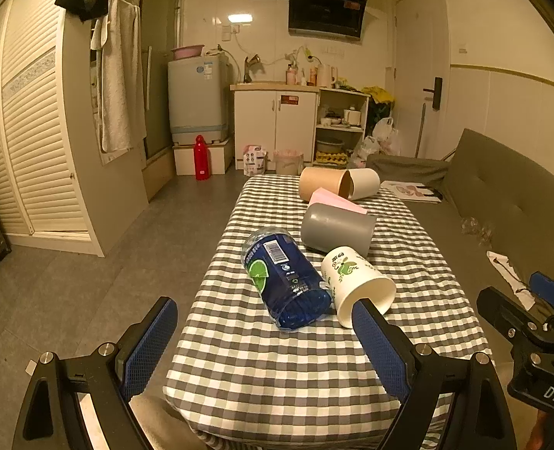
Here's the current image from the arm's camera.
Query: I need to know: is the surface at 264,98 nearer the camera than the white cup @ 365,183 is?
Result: Nope.
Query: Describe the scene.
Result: A table with a checkered cloth stands in a room, with a blue bottle and several cups lying on their sides on it. A cushioned seat runs along the right, and louvered doors are on the left. White cabinets, shelves and a large appliance are at the back.
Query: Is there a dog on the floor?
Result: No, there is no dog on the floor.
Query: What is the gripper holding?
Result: Nothing
